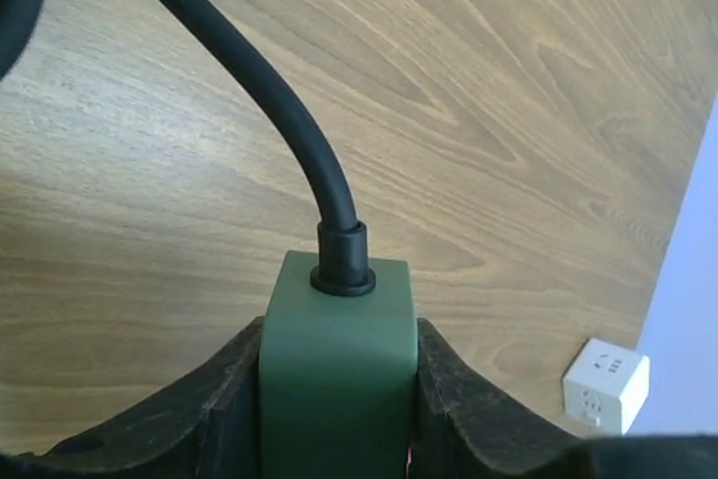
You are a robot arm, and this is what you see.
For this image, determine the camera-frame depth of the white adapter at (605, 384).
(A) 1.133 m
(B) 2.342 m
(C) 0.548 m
(C)
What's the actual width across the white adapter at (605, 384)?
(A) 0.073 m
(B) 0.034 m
(A)
